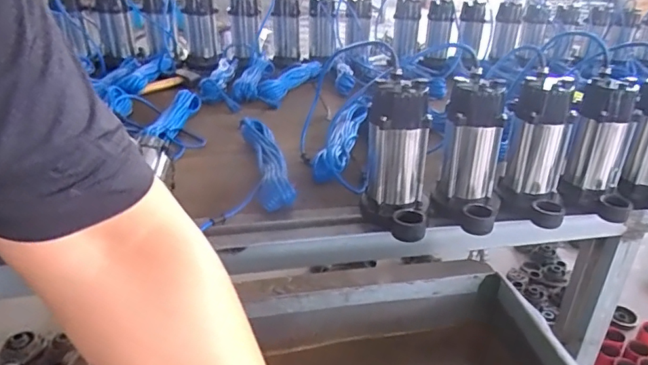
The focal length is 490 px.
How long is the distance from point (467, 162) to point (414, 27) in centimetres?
105.3

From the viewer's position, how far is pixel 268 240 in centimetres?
80.4

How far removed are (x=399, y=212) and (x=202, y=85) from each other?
0.86 meters

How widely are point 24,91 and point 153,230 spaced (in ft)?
0.35

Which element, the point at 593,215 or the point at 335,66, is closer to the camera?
the point at 593,215

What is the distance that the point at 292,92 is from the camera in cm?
152.0

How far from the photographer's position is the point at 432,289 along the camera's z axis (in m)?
0.73

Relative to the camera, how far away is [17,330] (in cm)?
163.9

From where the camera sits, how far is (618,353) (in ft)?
4.67

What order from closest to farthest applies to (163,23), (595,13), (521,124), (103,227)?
1. (103,227)
2. (521,124)
3. (163,23)
4. (595,13)

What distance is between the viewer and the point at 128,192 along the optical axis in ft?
1.02

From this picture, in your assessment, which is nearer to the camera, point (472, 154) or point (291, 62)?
point (472, 154)

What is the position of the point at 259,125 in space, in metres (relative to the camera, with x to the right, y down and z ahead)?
(-0.138, -0.123, 1.112)

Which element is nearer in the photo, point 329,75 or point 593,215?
point 593,215

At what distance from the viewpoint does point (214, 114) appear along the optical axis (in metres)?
1.31

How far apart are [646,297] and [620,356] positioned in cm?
51.5

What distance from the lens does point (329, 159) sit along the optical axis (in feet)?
3.32

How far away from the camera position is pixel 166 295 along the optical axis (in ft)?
1.02

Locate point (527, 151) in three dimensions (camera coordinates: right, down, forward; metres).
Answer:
(0.369, -0.056, 0.863)

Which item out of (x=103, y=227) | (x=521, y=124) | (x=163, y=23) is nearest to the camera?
(x=103, y=227)

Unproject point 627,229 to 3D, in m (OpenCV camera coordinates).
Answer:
(0.588, 0.089, 0.897)

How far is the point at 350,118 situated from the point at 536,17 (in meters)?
1.04

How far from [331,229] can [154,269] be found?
1.752 feet
